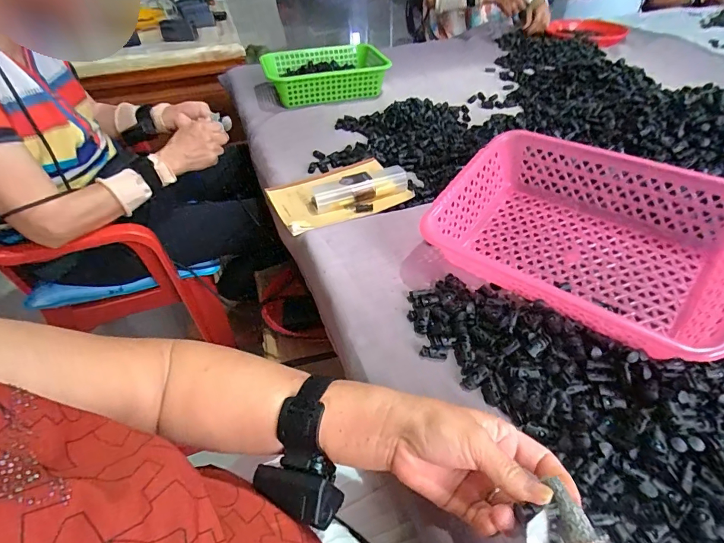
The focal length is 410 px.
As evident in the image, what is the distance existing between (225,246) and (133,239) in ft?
0.66

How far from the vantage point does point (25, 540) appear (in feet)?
0.53

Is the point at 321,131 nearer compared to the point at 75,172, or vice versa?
the point at 75,172

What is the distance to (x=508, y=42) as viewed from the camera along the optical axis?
1.35 m

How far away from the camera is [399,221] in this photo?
0.61 m

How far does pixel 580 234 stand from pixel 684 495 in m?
0.30

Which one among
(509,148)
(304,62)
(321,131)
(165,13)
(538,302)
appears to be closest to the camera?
(538,302)

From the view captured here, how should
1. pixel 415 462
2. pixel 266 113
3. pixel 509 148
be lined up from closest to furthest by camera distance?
pixel 415 462 → pixel 509 148 → pixel 266 113

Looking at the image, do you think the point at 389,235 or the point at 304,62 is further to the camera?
the point at 304,62

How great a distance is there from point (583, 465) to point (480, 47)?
1363mm

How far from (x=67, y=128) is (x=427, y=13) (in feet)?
4.16

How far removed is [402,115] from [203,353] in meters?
0.68

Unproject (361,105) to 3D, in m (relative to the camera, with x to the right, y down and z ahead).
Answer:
(-0.001, -0.417, 1.019)

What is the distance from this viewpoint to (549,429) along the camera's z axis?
14.13 inches

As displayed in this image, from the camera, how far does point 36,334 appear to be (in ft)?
0.86

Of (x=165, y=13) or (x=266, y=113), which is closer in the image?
(x=266, y=113)

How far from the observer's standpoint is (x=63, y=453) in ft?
0.67

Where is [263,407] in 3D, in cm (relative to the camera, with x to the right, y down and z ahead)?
(-7.8, 10.7, 32.1)

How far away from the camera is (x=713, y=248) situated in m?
0.45

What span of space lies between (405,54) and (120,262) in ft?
3.63

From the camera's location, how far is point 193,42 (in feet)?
5.34

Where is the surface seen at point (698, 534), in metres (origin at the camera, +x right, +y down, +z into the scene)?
(0.247, 0.194, 0.299)

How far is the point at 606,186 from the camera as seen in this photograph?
0.50m
